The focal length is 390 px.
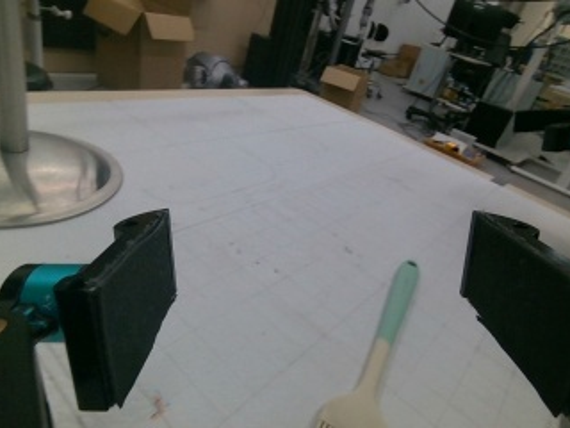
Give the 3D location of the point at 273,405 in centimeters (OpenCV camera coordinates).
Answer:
(-0.6, 9.1, 18.3)

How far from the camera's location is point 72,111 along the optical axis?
0.406m

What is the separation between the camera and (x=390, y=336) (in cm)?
24.1

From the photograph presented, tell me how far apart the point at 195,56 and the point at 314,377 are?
2.708 metres

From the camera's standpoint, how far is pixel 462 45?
3493 mm

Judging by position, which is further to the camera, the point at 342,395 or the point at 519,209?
the point at 519,209

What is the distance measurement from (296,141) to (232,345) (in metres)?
0.344

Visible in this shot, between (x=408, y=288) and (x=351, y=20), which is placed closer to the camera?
(x=408, y=288)

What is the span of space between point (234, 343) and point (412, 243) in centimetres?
20.8

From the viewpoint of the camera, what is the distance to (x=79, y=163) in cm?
30.9

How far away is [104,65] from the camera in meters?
2.349

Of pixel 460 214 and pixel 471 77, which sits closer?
pixel 460 214

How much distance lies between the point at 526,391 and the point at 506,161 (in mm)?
3471

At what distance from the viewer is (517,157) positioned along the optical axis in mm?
3293

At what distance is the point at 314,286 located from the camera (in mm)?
265

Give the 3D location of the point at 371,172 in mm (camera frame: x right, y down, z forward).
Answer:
(107, -52, 479)

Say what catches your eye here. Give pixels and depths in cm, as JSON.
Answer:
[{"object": "brush", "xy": [385, 343], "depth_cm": 23.5}]

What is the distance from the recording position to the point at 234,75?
8.598ft
